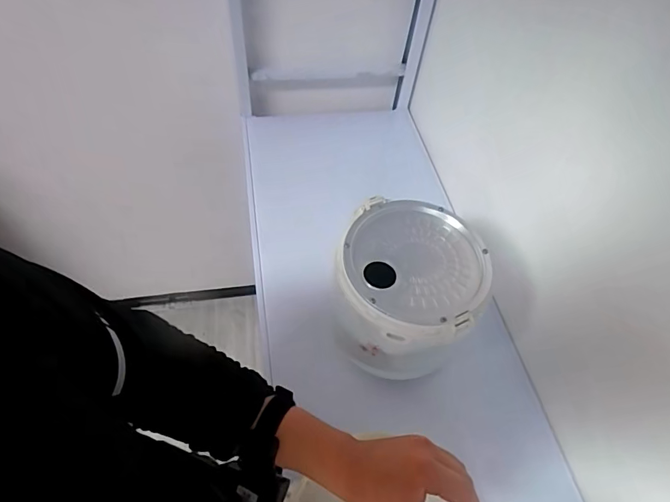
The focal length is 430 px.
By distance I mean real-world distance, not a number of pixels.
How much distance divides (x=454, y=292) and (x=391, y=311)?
3.44 inches

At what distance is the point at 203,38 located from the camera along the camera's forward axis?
87.1 cm

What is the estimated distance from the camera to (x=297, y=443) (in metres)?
0.415

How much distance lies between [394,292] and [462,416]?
11.80 inches

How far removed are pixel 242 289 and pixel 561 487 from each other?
4.746 ft

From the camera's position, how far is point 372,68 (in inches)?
39.80

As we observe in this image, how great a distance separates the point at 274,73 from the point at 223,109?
0.521ft

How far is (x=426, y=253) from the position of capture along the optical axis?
563 mm

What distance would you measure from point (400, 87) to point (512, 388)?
0.717 meters

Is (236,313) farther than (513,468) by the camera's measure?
Yes

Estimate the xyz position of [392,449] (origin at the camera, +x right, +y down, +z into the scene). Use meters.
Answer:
(0.055, 0.191, 0.410)

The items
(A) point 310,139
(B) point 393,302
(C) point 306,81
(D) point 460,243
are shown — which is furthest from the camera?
(A) point 310,139

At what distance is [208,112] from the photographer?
1053 millimetres

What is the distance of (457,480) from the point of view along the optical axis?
0.371m

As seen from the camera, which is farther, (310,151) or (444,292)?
(310,151)

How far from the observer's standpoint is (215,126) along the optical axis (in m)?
1.089

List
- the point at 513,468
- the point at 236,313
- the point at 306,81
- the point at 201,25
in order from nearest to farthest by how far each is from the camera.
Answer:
the point at 513,468 → the point at 201,25 → the point at 306,81 → the point at 236,313

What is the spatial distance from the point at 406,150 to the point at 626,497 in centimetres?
89.4

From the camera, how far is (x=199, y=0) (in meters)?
0.768

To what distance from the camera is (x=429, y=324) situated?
0.493 metres

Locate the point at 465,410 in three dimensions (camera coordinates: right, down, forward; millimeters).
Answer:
(210, 257, 686)

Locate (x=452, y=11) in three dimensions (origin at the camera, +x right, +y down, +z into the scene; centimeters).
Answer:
(22.1, -44.8, 79.7)

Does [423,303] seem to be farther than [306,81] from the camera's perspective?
No
